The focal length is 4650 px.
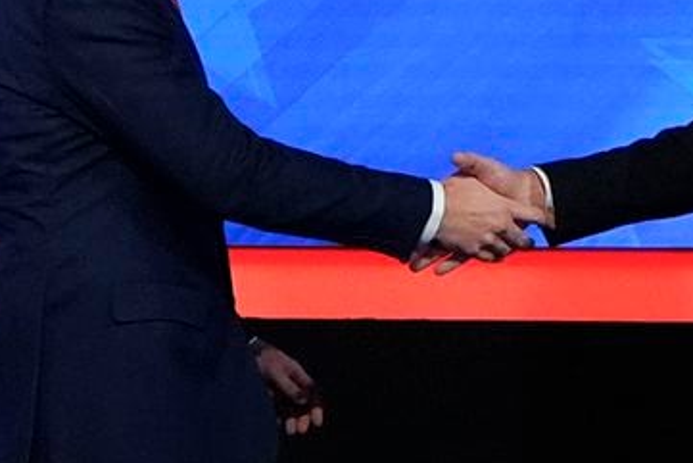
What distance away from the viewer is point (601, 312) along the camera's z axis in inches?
427

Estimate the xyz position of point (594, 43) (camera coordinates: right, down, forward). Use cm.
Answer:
(62, -47, 1168)

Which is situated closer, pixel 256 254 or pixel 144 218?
pixel 144 218

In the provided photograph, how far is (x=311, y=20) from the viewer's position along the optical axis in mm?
11769

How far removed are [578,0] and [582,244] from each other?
65 cm

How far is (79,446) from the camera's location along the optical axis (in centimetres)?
510

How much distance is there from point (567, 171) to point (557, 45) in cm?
556

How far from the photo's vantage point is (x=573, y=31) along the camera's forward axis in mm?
11680

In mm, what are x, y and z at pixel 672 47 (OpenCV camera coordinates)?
(818, -462, 11642)

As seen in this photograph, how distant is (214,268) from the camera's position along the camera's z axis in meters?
5.34

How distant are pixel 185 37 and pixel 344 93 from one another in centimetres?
634

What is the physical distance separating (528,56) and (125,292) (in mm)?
6640

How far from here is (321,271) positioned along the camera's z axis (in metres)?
11.2

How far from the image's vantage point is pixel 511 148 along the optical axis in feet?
38.5

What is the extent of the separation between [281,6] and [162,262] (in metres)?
6.60

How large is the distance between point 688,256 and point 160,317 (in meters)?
6.34

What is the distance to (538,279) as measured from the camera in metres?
11.2

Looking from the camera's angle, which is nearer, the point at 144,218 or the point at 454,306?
the point at 144,218

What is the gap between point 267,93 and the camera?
1170cm

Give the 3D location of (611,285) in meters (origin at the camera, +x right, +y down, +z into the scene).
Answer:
(0.63, 0.13, 11.05)
